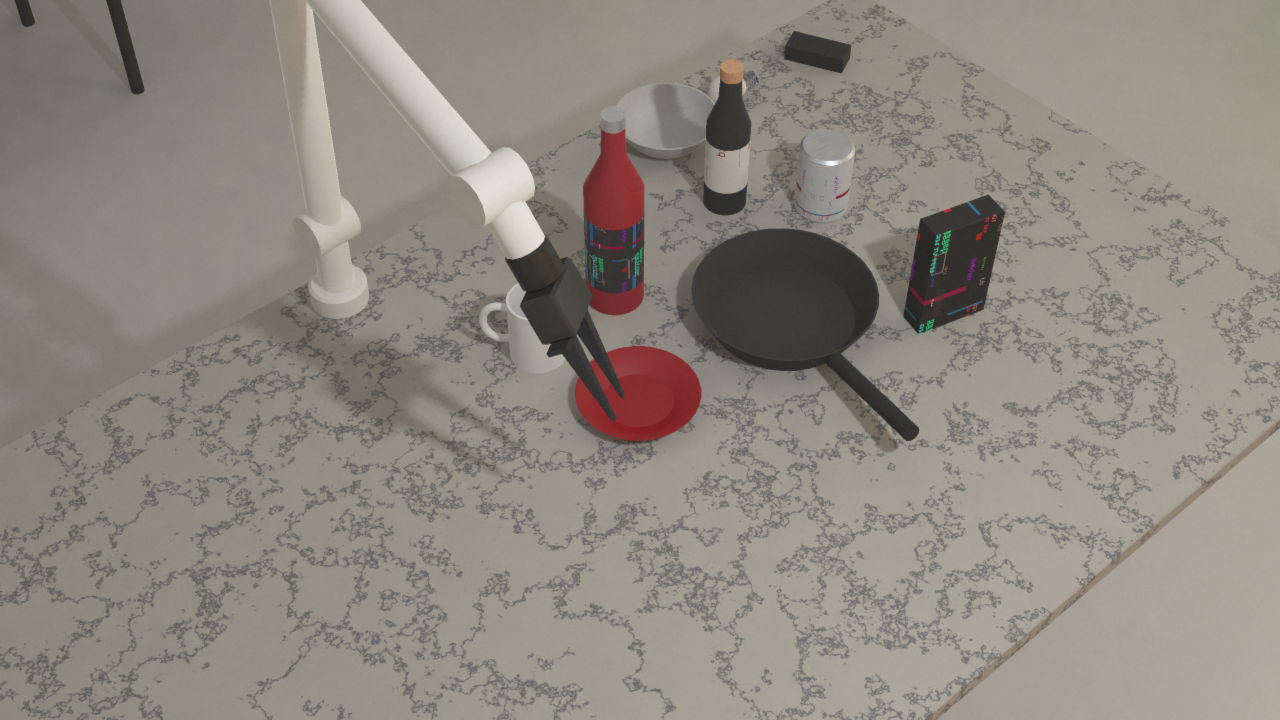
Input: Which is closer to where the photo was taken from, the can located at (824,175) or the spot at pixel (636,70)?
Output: the can located at (824,175)
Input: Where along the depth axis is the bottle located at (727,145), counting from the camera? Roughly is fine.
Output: 2.2 meters
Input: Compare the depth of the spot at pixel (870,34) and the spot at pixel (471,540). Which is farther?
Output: the spot at pixel (870,34)
